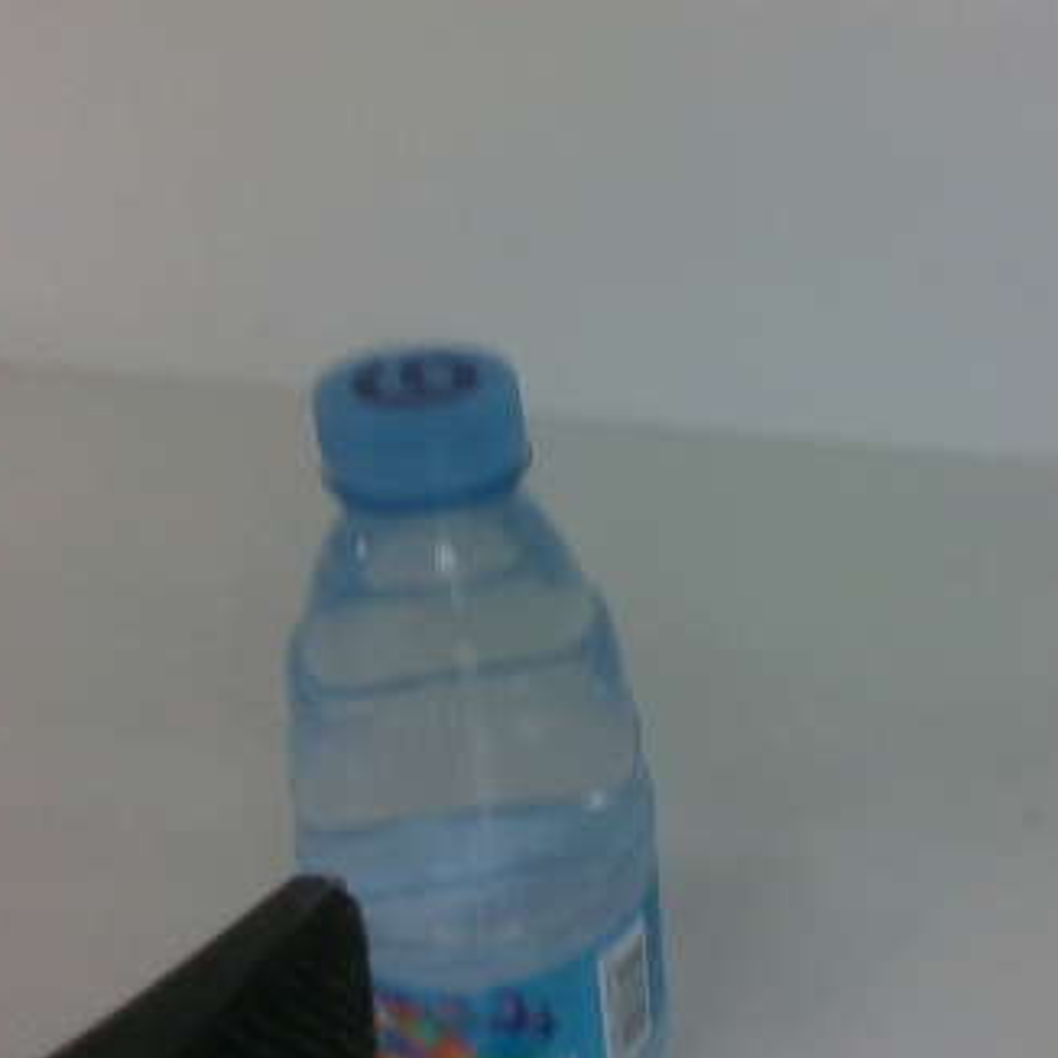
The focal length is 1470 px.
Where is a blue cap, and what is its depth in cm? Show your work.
Pixel: (417, 407)
Edge pixels: (319, 442), (521, 409)
Span in pixels = √((521 − 319)² + (442 − 409)²) = 205 px
True span ≈ 3.0 cm
Depth = focal length × true span ÷ span in pixels = 1470 × 3.0 ÷ 205 = 21.5 cm
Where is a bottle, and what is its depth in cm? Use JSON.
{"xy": [465, 748], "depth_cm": 23.9}
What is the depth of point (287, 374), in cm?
64.5
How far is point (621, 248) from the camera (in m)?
0.578
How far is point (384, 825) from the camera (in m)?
0.244
